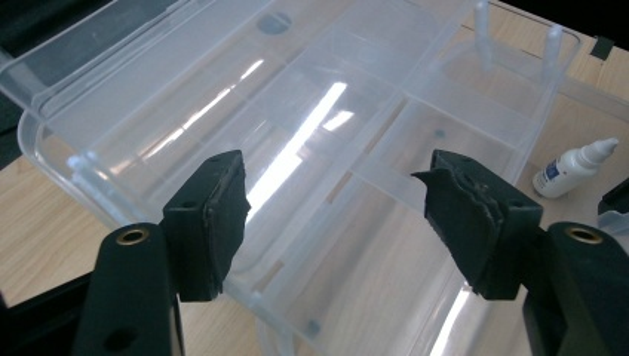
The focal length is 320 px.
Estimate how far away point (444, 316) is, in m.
0.284
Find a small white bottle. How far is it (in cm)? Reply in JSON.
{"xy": [574, 166], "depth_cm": 29.3}
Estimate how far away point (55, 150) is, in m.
0.347
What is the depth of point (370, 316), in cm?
28.3
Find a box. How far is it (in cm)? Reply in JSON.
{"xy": [334, 86], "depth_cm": 39.7}
